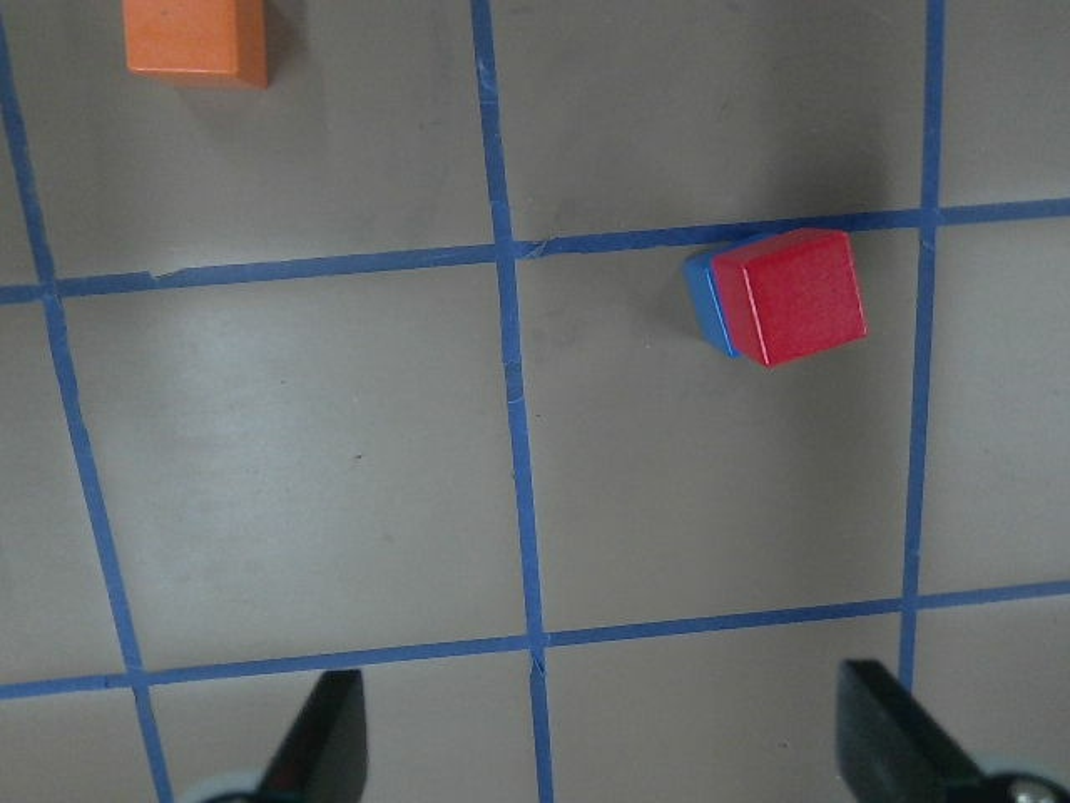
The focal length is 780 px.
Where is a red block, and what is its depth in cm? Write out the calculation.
Position in the image: (789, 285)
Edges: (724, 316), (855, 277)
Span in pixels = sqrt((855 - 724)^2 + (316 - 277)^2) = 137 px
Real span: about 6.2 cm
Depth = focal length * real span / span in pixels = 780 * 6.2 / 137 = 35.3 cm
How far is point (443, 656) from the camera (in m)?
0.485
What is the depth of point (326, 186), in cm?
41.3
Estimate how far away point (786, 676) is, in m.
0.501
